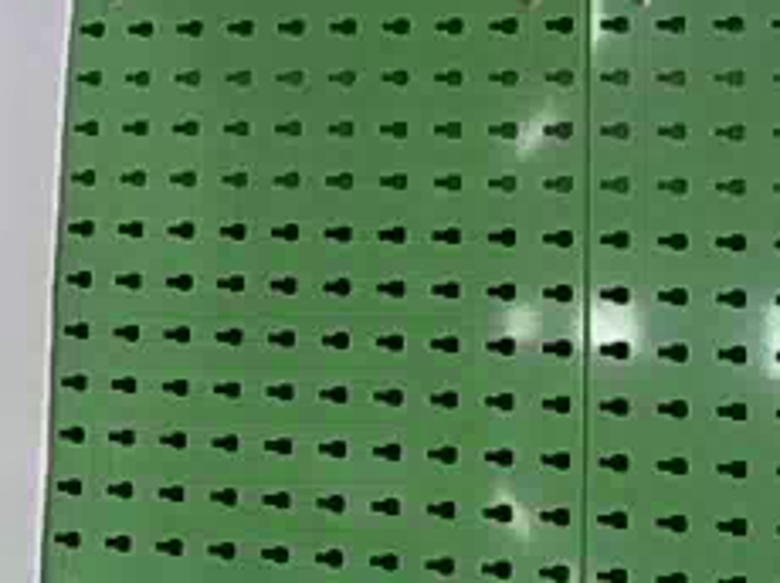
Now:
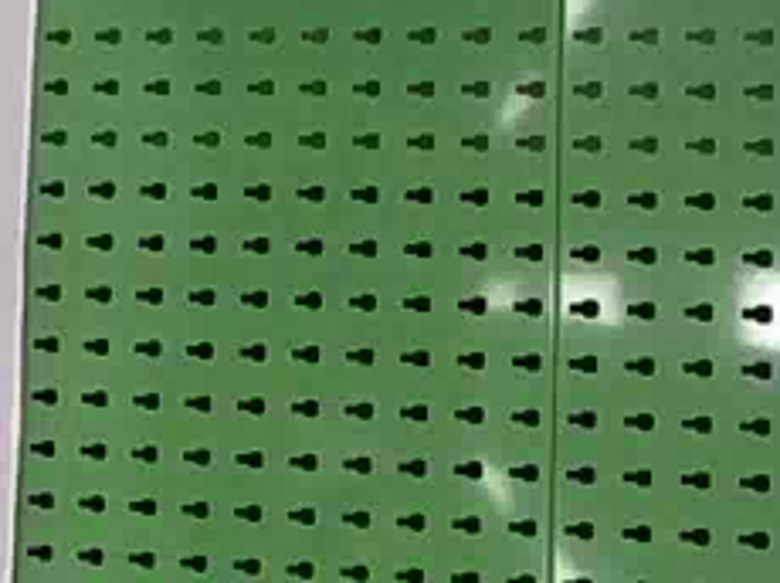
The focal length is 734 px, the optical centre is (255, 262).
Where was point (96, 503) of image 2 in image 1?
[123, 544]
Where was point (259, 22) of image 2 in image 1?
[287, 64]
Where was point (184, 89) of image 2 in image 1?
[213, 130]
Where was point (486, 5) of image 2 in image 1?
[512, 47]
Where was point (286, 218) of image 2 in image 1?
[313, 258]
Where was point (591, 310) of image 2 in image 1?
[622, 351]
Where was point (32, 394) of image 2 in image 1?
[59, 432]
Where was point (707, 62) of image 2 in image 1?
[735, 103]
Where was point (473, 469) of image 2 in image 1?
[502, 512]
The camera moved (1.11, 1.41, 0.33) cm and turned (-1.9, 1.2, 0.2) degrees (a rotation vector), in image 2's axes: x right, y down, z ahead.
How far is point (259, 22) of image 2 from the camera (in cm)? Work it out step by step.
Same point in image 1: (287, 64)
Lens distortion: small
Corrected for the turn = (287, 64) rotated by (1.9, -1.2, -0.2) degrees = (271, 38)
Disparity in y = 38 − 22 = 16 px
Pixels from centre = 38 − 262 = -224 px
Depth = (focal length × move down − pixels from centre × move ahead) ÷ disparity = (734 × 1.41 − (-224) × 0.33) ÷ 16 = (1034.94 − (-73.92)) ÷ 16 = 1108.86 ÷ 16 = 69.3 cm
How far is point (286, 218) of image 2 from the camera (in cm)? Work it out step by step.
Same point in image 1: (313, 258)
Lens distortion: small
Corrected for the turn = (313, 258) rotated by (1.9, -1.2, -0.2) degrees = (298, 233)
Disparity in y = 233 − 218 = 15 px
Pixels from centre = 233 − 262 = -29 px
Depth = (focal length × move down − pixels from centre × move ahead) ÷ disparity = (734 × 1.41 − (-29) × 0.33) ÷ 15 = (1034.94 − (-9.57)) ÷ 15 = 1044.51 ÷ 15 = 69.6 cm
